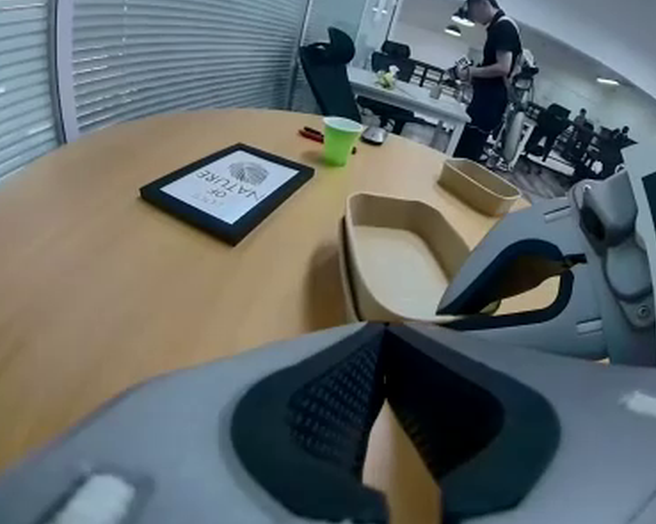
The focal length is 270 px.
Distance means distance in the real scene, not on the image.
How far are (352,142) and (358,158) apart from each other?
6.9cm

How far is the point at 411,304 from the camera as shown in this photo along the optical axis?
0.235 meters

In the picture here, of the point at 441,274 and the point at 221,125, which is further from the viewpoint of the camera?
the point at 221,125

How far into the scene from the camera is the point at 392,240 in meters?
0.292

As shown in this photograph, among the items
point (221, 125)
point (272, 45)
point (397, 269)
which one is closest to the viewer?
point (397, 269)

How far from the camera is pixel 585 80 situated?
2.380m

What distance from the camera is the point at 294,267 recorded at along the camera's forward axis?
0.283 meters

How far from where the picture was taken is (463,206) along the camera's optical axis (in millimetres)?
447

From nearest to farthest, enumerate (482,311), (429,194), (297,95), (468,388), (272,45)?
(468,388), (482,311), (429,194), (272,45), (297,95)

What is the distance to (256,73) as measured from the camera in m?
0.926

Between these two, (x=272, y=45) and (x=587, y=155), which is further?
(x=587, y=155)

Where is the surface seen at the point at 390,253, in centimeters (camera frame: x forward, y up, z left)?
(27.9, 0.8, -6.5)

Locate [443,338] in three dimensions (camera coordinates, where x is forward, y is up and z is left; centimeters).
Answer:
(9.8, -3.1, -4.3)

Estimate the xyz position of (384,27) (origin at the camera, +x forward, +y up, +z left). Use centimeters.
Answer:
(253.6, 297.2, -63.0)

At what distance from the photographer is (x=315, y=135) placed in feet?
1.818

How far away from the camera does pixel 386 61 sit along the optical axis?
238.9 cm

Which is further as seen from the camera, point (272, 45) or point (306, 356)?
point (272, 45)

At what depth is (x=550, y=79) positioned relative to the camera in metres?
2.633

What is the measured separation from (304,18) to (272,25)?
0.295 meters

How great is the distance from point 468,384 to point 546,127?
439.0 centimetres

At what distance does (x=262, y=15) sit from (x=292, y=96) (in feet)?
1.789

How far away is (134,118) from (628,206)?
85.8 cm

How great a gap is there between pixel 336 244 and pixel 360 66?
284.6cm
